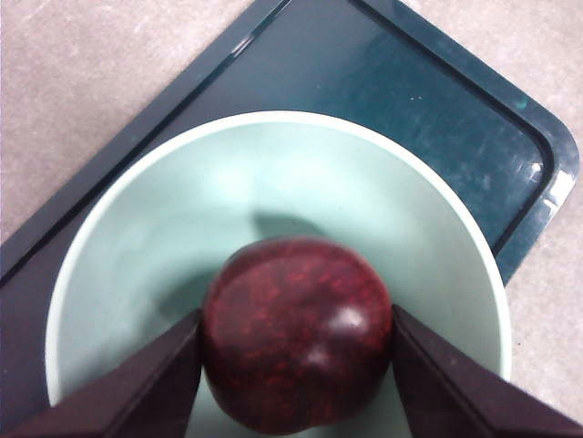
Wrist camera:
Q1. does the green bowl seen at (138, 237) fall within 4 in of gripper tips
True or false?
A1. True.

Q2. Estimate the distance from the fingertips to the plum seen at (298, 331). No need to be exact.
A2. 2 cm.

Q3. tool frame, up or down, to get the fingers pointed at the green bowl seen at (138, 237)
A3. Up.

